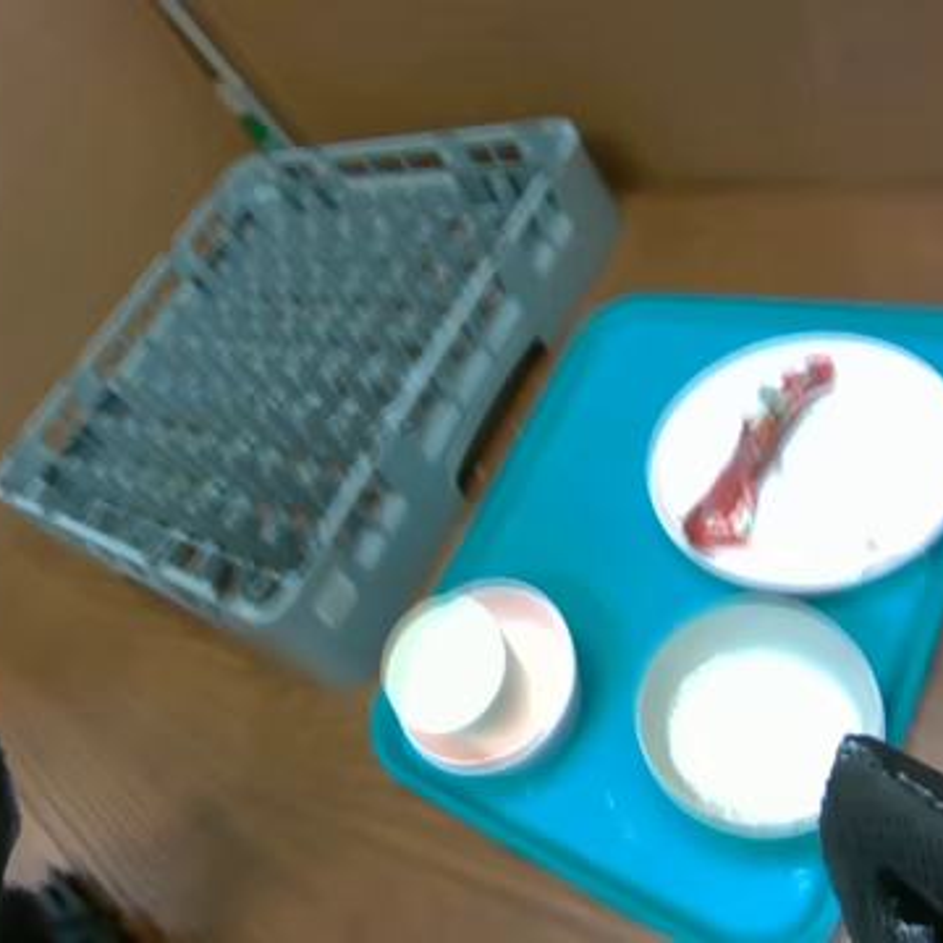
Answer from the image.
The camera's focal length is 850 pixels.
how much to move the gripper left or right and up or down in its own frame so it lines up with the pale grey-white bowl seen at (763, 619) Move the gripper 7.4 in right and 7.7 in down.
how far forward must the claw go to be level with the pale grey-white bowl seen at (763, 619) About 12.4 in.
